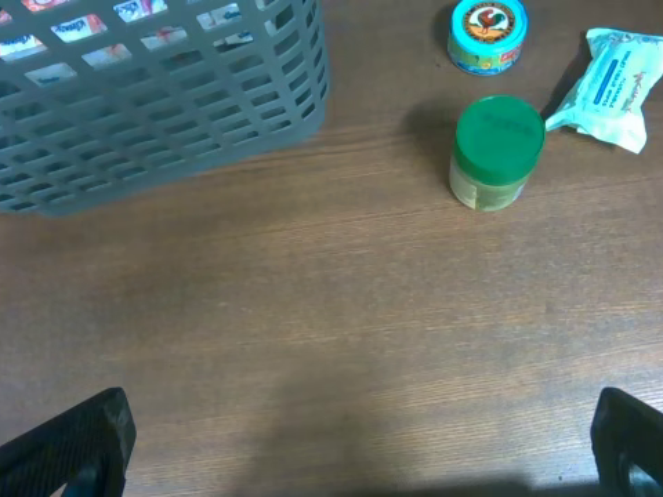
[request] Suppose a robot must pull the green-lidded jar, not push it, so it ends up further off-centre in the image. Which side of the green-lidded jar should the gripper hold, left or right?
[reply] right
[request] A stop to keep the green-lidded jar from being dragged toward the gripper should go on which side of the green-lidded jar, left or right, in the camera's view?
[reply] left
